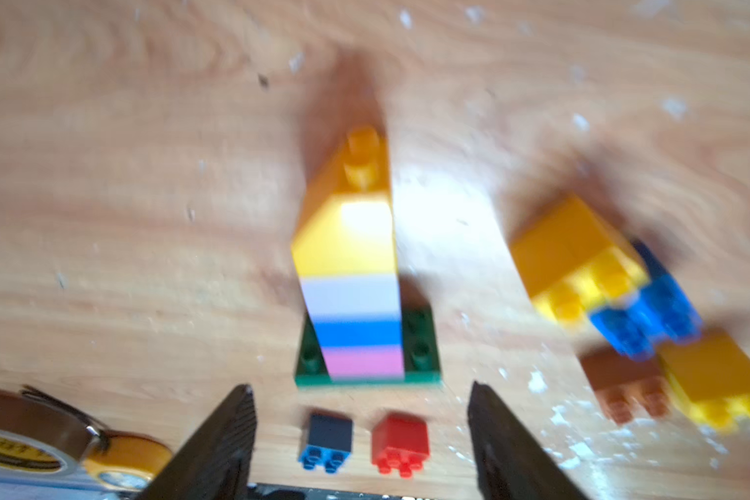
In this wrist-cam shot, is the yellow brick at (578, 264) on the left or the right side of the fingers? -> right
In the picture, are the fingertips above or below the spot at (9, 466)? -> above
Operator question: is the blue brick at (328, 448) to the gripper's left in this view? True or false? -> true
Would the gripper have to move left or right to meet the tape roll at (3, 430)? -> left
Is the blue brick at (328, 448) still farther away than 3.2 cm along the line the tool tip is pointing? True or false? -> true
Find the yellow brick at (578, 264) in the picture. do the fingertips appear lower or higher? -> lower
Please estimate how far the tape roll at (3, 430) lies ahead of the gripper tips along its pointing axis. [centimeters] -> about 7.5 cm
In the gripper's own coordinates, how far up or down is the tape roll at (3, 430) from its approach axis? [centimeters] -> 13.5 cm down
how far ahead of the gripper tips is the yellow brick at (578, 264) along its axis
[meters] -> about 0.028 m
